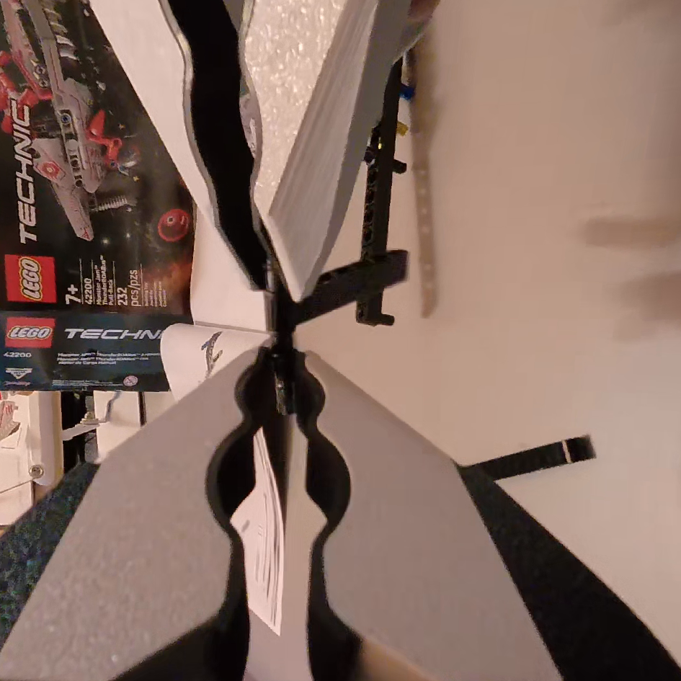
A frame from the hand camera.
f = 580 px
point (x=210, y=179) distance to camera ... 0.120 m
farther item, point (x=550, y=278) vs the thin black pin located at (x=280, y=325) ... point (x=550, y=278)
measured distance the loose black strip located at (x=537, y=456) to the thin black pin located at (x=280, y=325) ... 0.111 m
estimated 3D distance, point (x=156, y=221) to point (x=504, y=574) ... 0.399 m
the loose black strip located at (x=537, y=456) distance from lens ... 0.202 m
closer: point (x=160, y=437) or point (x=156, y=221) ... point (x=160, y=437)
camera-to-point (x=504, y=574) distance ... 0.077 m
d(point (x=210, y=179), point (x=160, y=437)) ... 0.053 m
